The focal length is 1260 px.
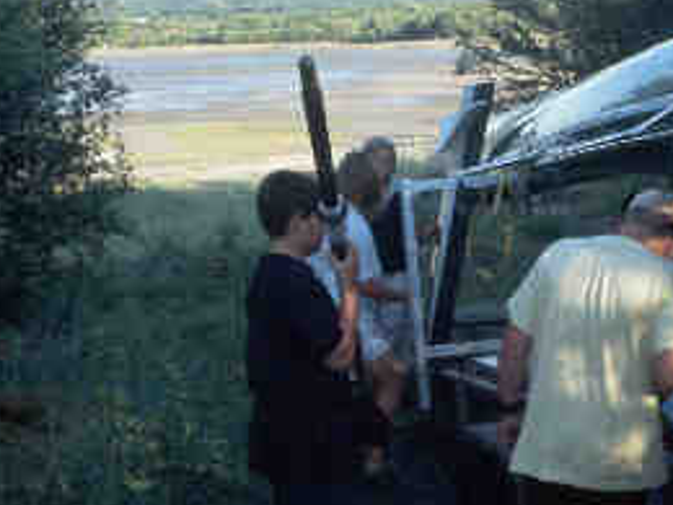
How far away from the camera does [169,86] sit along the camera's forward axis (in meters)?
58.6

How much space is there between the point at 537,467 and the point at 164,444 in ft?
15.7

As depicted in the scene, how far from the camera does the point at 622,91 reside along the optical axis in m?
6.28

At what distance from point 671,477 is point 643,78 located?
2.33 m

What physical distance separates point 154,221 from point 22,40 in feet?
39.4

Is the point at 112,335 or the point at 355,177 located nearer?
the point at 355,177

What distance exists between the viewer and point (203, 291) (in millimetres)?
16501

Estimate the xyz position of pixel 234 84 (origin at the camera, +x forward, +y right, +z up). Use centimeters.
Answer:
(5993, -476, 784)

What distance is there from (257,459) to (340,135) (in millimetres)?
40117

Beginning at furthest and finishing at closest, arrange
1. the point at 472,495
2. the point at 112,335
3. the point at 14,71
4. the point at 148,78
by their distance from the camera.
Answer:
the point at 148,78 > the point at 112,335 > the point at 14,71 > the point at 472,495

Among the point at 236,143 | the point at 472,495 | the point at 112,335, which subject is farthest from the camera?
the point at 236,143

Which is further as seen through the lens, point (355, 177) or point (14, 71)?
point (14, 71)

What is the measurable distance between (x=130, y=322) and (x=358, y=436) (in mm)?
9833

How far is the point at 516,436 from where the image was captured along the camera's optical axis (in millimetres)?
4495

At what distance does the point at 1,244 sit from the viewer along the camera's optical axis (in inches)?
425

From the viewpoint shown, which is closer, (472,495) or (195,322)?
(472,495)

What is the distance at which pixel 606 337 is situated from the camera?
3909 mm

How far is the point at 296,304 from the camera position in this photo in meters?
4.34

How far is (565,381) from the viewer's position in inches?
156

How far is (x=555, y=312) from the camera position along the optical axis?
3985 mm

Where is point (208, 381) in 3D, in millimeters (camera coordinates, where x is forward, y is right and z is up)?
(10771, -1094, -1108)

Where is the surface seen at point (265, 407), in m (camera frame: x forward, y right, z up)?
(4.45, -0.25, -0.55)

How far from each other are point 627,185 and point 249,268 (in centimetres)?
696
